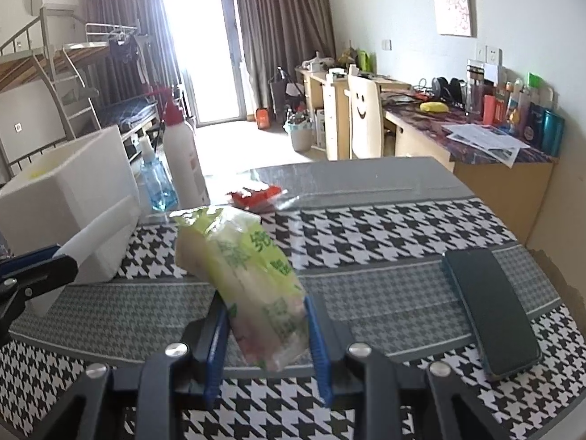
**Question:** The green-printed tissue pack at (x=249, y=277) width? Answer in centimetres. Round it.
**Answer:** 3 centimetres

